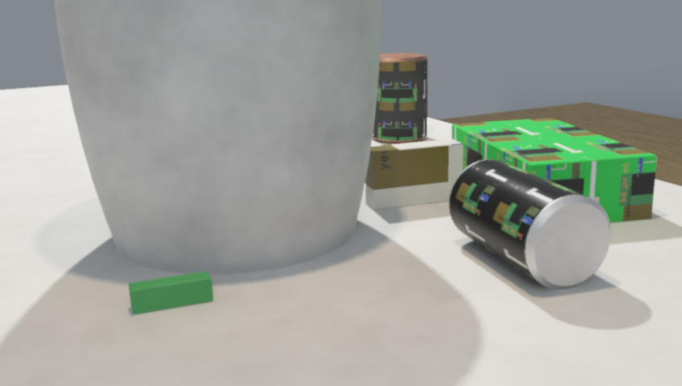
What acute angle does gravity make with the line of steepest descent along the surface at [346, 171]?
9°.
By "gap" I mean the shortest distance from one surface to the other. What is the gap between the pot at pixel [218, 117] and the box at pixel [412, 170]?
0.7 in.
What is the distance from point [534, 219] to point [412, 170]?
8.7 in.
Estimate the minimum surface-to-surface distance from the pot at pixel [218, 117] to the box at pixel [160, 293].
1.3 in.
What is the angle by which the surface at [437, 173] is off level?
90°.
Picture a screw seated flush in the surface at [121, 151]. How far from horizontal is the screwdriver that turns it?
7°.
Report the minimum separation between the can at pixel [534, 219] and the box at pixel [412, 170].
4.1 in.
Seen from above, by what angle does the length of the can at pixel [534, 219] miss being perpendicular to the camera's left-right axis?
18°.
